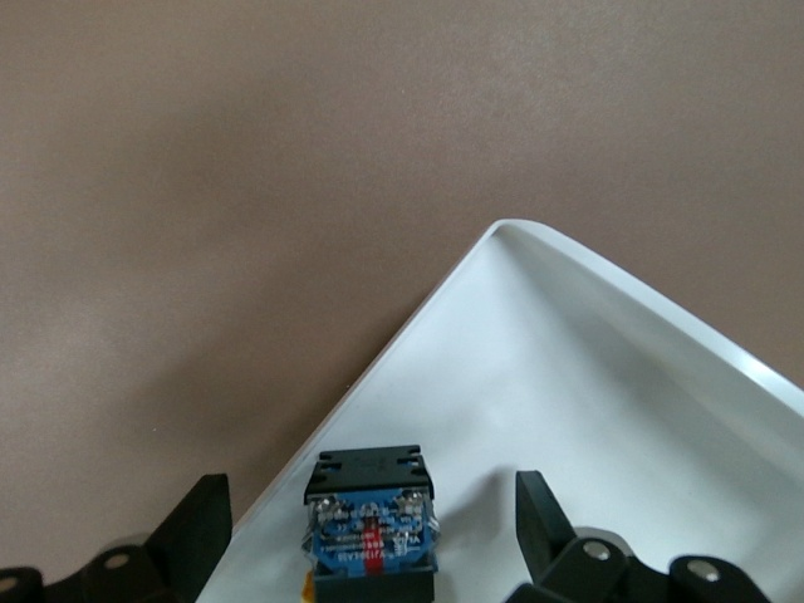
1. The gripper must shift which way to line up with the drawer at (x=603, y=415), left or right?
right
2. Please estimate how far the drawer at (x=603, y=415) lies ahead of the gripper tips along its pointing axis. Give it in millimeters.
12 mm
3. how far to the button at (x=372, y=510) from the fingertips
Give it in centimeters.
3.4 cm
